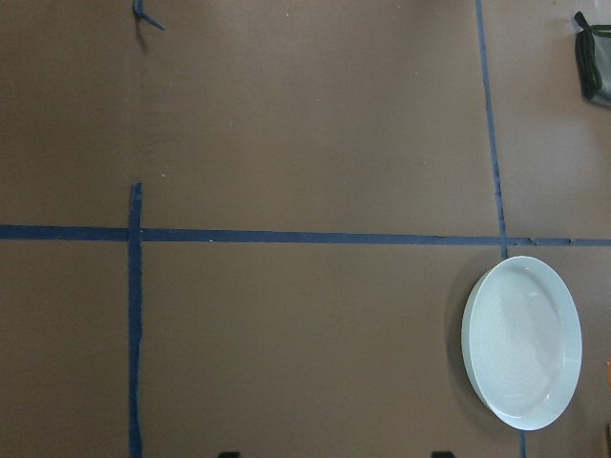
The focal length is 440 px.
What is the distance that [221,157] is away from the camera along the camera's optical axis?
1.205 ft

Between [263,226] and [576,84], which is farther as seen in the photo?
[576,84]

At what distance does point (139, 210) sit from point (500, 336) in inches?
15.59

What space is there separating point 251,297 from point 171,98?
17.2 centimetres

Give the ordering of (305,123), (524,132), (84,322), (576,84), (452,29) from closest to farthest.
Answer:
(84,322) → (305,123) → (452,29) → (524,132) → (576,84)

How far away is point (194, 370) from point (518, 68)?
1.735ft

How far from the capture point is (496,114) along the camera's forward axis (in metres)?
0.536

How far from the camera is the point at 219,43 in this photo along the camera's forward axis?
0.379m

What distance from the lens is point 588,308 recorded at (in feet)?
1.880

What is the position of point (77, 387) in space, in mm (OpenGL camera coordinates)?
(-154, -106, -300)

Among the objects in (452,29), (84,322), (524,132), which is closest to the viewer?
(84,322)

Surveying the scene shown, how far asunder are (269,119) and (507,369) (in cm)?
36.9

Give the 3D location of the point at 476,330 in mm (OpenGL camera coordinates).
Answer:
(182, -106, -474)

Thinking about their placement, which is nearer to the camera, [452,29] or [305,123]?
[305,123]

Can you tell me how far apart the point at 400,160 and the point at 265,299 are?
0.203 m

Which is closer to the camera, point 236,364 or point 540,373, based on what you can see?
point 236,364

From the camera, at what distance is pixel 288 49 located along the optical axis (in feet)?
1.349

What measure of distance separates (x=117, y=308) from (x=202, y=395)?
3.59 inches

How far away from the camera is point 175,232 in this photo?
0.343 metres

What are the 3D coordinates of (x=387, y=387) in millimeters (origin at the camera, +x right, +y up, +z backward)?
(76, -146, -415)

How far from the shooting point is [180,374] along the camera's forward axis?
1.087 feet

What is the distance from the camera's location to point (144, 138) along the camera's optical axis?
0.340 meters

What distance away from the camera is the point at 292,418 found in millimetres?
368
